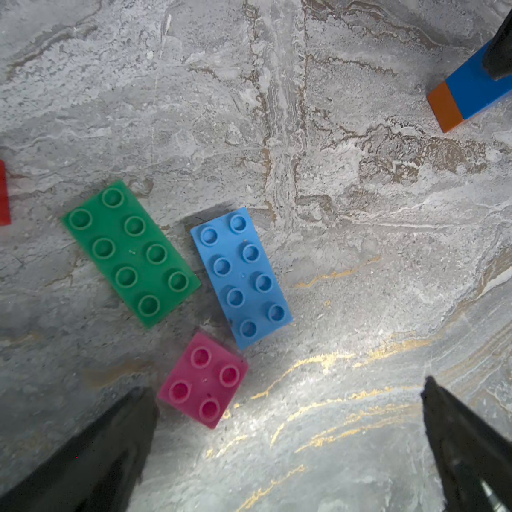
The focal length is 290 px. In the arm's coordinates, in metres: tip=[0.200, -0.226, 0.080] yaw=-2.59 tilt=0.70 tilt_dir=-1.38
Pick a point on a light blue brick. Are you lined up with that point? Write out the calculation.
Light blue brick: at (240, 277)
Spot straight below the gripper: (254, 360)
Error right in the image: about -0.012 m
Error up in the image: about 0.044 m
Image right, in the arm's axes = (cos(yaw), sin(yaw)) = (cos(-2.59), sin(-2.59)) = (-0.852, -0.524)
Image up, in the arm's axes = (-sin(yaw), cos(yaw)) = (0.524, -0.852)
Move = error right * image right + error up * image up = -0.012 * (-0.852, -0.524) + 0.044 * (0.524, -0.852) = (0.033, -0.031) m
Goal = tip + move = (0.200, -0.226) + (0.033, -0.031) = (0.233, -0.257) m
Distance to move = sqrt(0.033^2 + (-0.031)^2) = 0.045 m
Lined up (within 0.02 m)? 0.045 >= 0.02, so no
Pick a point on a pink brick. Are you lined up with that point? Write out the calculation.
Pink brick: at (204, 380)
Spot straight below the gripper: (254, 360)
Error right in the image: about -0.028 m
Error up in the image: about -0.003 m
Image right, in the arm's axes = (cos(yaw), sin(yaw)) = (cos(-2.59), sin(-2.59)) = (-0.852, -0.524)
Image up, in the arm's axes = (-sin(yaw), cos(yaw)) = (0.524, -0.852)
Move = error right * image right + error up * image up = -0.028 * (-0.852, -0.524) + (-0.003) * (0.524, -0.852) = (0.022, 0.017) m
Goal = tip + move = (0.200, -0.226) + (0.022, 0.017) = (0.222, -0.209) m
Distance to move = sqrt(0.022^2 + 0.017^2) = 0.028 m
Lined up (within 0.02 m)? 0.028 >= 0.02, so no
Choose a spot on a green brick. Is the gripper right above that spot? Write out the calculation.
Green brick: at (130, 253)
Spot straight below the gripper: (254, 360)
Error right in the image: about -0.064 m
Error up in the image: about 0.053 m
Image right, in the arm's axes = (cos(yaw), sin(yaw)) = (cos(-2.59), sin(-2.59)) = (-0.852, -0.524)
Image up, in the arm's axes = (-sin(yaw), cos(yaw)) = (0.524, -0.852)
Move = error right * image right + error up * image up = -0.064 * (-0.852, -0.524) + 0.053 * (0.524, -0.852) = (0.082, -0.012) m
Goal = tip + move = (0.200, -0.226) + (0.082, -0.012) = (0.282, -0.238) m
Distance to move = sqrt(0.082^2 + (-0.012)^2) = 0.083 m
Lined up (within 0.02 m)? 0.083 >= 0.02, so no
